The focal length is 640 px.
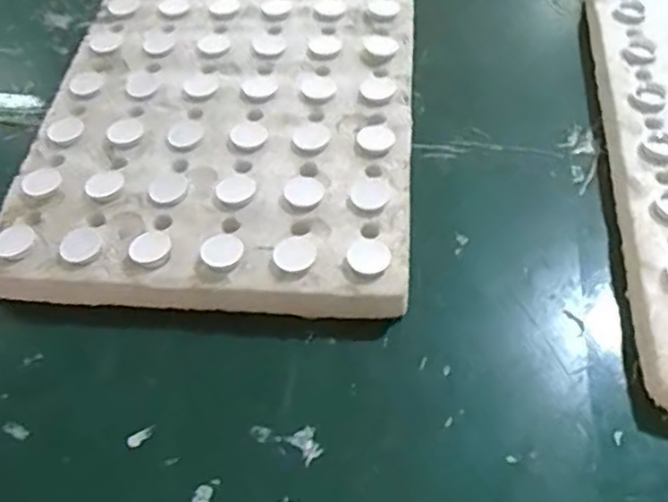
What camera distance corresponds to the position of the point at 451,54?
75.7 cm

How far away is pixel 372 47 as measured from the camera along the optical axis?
2.318ft

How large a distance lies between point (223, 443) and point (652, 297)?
35.0cm

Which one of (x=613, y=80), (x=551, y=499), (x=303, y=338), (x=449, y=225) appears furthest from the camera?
(x=613, y=80)

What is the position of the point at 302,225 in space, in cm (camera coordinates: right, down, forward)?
(-2.7, -2.2, 56.0)

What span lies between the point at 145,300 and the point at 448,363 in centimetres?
25.9

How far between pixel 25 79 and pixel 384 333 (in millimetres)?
527

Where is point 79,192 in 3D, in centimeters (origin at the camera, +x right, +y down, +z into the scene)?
(-23.6, -5.3, 59.2)

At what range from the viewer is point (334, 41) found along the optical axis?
0.719 meters

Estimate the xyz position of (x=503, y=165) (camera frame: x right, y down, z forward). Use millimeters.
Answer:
(169, -84, 646)

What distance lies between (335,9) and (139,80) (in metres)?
0.242

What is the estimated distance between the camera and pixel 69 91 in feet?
2.229

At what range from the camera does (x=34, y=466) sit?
0.481 metres

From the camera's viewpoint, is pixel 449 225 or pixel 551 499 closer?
pixel 551 499

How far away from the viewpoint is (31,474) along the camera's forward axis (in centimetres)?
47.7

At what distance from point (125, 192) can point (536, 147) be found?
1.327ft

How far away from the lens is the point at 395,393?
0.502 m

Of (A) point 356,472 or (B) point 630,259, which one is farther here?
(B) point 630,259

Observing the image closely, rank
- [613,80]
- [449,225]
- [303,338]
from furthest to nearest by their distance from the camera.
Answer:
[613,80] > [449,225] > [303,338]

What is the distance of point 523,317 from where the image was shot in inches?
21.08

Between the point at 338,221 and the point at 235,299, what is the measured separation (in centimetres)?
11.1

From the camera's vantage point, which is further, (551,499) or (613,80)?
(613,80)

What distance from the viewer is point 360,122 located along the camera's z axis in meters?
0.637
